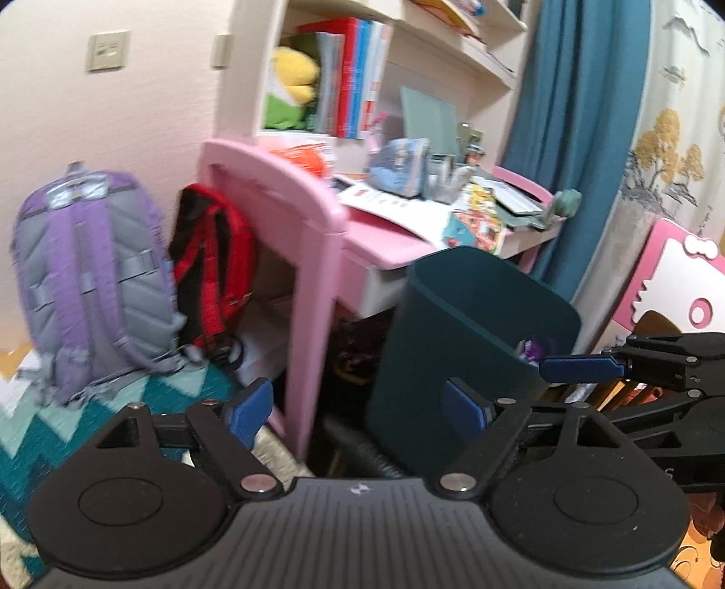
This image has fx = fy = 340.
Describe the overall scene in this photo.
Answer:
The photo shows a room with a pink desk and shelves holding books and a soft toy, with blue curtains to the right. Two backpacks rest against the wall on the left, and a large dark bin stands in front of the desk. Black gripper parts fill the bottom of the view.
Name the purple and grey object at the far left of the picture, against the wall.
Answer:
A backpack
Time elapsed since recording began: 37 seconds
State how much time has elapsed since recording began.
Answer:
37 seconds
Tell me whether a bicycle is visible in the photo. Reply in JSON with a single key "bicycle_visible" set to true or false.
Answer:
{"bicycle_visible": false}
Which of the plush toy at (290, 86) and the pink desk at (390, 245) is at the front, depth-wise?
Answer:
the pink desk
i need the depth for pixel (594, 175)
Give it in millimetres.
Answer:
973 millimeters
